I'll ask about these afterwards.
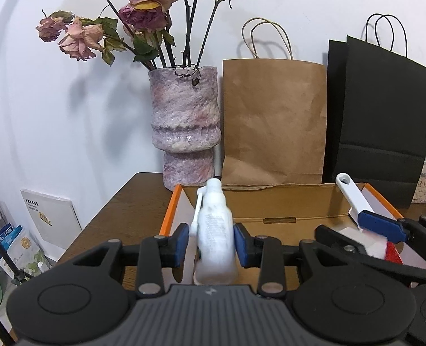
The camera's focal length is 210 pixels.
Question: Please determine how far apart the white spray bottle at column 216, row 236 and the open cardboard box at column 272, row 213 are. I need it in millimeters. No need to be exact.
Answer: ~220 millimeters

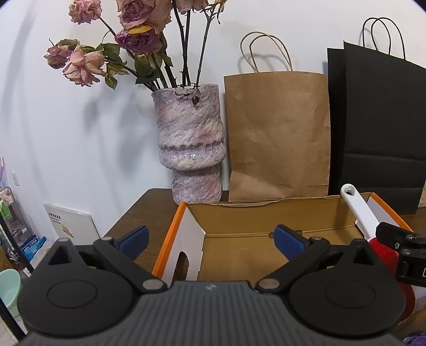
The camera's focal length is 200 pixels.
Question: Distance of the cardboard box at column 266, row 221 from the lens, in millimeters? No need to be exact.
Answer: ~301 millimeters

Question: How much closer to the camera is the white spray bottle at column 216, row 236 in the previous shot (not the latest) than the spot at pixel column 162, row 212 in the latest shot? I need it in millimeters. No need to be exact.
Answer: 273 millimeters

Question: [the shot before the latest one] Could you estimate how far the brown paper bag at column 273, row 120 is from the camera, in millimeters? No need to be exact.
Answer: ~368 millimeters

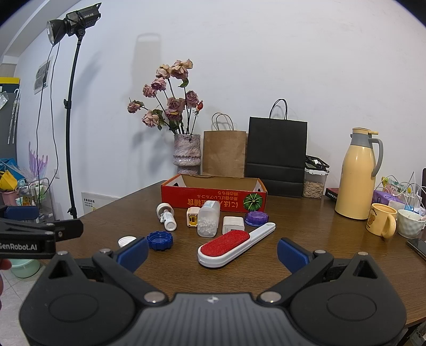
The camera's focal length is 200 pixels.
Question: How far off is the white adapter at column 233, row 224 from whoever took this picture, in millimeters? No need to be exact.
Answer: ~448 millimeters

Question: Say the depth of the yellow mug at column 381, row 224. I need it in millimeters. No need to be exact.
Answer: ~410 millimeters

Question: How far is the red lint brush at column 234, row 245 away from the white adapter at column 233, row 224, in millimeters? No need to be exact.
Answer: ~97 millimeters

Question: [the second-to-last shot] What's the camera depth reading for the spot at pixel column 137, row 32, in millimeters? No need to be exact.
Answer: ~190 millimeters

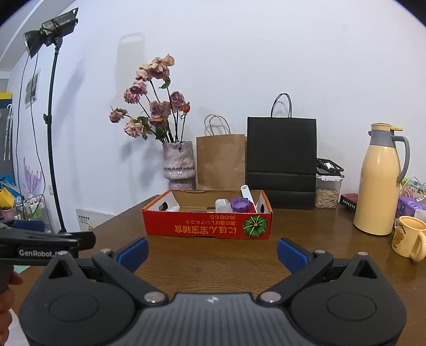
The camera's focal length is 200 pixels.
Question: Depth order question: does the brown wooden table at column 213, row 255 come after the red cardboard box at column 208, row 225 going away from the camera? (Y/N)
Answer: N

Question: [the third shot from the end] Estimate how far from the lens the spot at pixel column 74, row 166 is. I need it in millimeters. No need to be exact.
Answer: ~597 millimeters

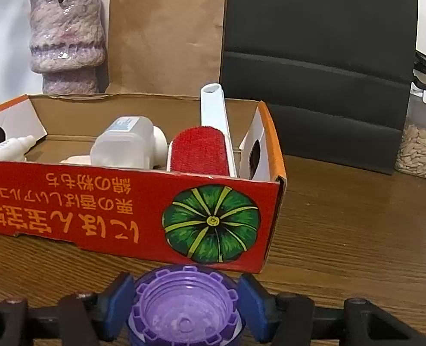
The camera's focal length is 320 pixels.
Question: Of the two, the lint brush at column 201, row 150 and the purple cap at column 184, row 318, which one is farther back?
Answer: the lint brush

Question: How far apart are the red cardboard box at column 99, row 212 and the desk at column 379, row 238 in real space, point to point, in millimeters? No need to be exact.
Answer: ~235 millimeters

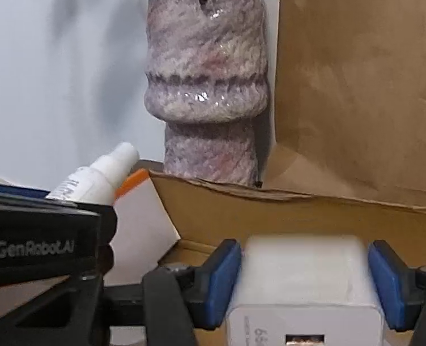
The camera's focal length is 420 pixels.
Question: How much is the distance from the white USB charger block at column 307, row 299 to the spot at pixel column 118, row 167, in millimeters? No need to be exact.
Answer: ~148 millimeters

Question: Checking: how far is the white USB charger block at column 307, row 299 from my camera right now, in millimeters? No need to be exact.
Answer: ~100 millimeters

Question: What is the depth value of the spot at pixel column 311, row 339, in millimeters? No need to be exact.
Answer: ~100 millimeters

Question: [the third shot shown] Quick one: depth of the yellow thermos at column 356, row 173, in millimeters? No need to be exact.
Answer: ~530 millimeters

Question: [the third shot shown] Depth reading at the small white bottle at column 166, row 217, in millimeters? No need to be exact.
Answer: ~472 millimeters

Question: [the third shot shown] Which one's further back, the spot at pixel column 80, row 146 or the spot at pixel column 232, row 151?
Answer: the spot at pixel column 80, row 146

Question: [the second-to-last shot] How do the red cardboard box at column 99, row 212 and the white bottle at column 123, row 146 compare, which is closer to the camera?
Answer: the red cardboard box

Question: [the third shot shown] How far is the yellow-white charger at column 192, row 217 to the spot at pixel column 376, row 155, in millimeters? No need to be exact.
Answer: ~956 millimeters

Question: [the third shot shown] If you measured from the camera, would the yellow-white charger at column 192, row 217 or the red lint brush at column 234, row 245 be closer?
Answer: the red lint brush

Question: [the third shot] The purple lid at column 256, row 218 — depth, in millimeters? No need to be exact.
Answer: ~505 millimeters

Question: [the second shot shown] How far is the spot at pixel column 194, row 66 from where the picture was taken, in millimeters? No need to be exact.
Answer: ~386 millimeters

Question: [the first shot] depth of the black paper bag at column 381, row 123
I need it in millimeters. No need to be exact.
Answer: ~288 millimeters

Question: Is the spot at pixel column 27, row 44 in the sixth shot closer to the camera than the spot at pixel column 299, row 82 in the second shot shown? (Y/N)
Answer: N

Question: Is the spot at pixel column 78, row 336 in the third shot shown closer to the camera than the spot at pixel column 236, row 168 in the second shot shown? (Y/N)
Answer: Y

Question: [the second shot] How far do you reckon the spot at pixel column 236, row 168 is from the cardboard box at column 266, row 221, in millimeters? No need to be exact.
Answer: ~146 millimeters

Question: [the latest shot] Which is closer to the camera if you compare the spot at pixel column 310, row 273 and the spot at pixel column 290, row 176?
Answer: the spot at pixel column 310, row 273

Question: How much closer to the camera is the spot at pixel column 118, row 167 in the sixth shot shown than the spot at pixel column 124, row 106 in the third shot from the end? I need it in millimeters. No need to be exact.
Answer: 667 millimeters

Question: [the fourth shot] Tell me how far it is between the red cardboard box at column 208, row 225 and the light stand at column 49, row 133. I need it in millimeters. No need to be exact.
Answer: ~861 millimeters

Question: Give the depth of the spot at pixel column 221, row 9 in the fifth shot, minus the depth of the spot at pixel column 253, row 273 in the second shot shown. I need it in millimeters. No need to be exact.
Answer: 183 millimeters

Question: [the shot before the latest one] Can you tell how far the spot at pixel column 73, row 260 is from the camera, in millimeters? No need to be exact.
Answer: ~204 millimeters

